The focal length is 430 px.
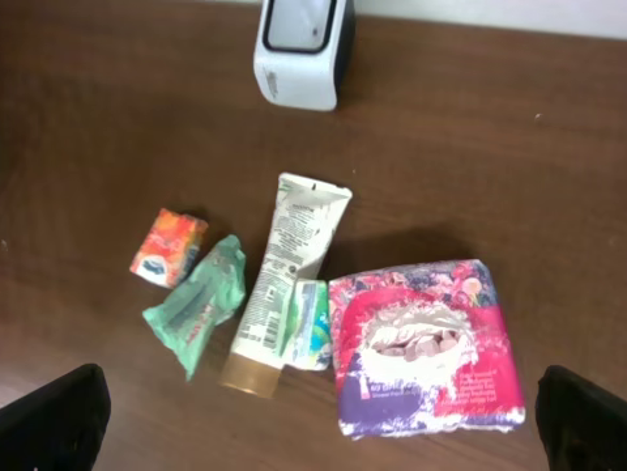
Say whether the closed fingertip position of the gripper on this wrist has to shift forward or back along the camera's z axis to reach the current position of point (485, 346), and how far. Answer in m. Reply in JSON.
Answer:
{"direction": "forward", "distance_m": 0.213}

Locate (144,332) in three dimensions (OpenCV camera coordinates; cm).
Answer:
(-17.7, 10.2, 44.3)

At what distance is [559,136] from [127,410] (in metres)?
0.502

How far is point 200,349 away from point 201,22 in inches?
17.05

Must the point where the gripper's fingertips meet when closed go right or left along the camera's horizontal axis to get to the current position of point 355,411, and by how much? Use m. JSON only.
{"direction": "right", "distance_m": 0.032}

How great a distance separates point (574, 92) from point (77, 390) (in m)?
0.484

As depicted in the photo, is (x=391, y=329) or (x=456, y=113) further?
(x=456, y=113)

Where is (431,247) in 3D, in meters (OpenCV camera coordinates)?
(0.112, 0.012, 0.400)

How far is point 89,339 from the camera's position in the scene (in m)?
0.456

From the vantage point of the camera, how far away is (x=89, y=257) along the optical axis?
49.1cm

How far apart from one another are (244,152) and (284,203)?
0.351 feet

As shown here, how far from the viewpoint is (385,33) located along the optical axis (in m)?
0.492

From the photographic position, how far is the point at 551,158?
1.315 feet

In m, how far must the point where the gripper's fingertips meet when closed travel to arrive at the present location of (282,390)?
0.316

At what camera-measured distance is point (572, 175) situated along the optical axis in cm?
39.1

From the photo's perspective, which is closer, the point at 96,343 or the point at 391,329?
the point at 391,329

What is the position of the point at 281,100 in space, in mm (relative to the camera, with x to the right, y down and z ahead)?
(-36, -153, 481)

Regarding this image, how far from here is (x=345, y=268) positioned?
0.414 metres

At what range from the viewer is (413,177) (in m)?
0.428

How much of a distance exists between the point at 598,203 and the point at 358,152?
230 millimetres

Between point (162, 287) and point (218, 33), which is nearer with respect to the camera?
point (162, 287)

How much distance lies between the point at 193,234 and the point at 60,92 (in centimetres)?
34.3

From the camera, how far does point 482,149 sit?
0.420m

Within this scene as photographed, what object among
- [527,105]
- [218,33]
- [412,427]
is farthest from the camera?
[218,33]

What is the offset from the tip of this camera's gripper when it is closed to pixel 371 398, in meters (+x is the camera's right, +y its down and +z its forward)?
(0.043, 0.087, 0.221)

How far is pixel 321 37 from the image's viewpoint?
0.423m

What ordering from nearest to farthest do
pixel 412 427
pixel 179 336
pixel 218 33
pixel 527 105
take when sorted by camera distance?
pixel 412 427 → pixel 179 336 → pixel 527 105 → pixel 218 33
